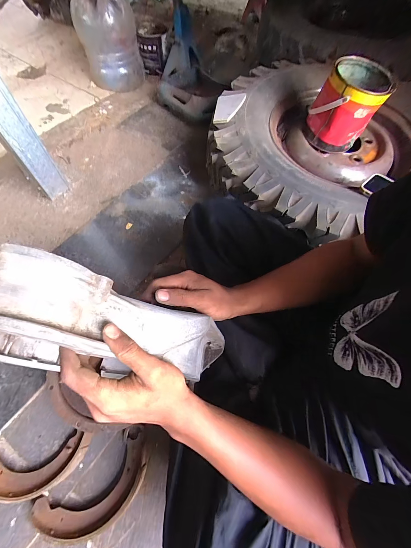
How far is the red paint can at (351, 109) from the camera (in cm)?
63.5
